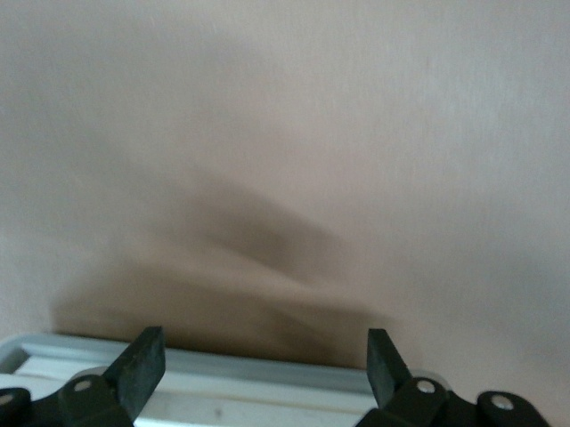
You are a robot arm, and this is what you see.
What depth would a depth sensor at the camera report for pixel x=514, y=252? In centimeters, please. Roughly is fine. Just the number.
20

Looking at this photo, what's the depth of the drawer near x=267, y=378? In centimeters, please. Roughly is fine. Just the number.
22

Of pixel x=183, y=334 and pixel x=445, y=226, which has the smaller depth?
pixel x=445, y=226

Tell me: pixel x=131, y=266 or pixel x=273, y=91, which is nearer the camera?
pixel x=273, y=91

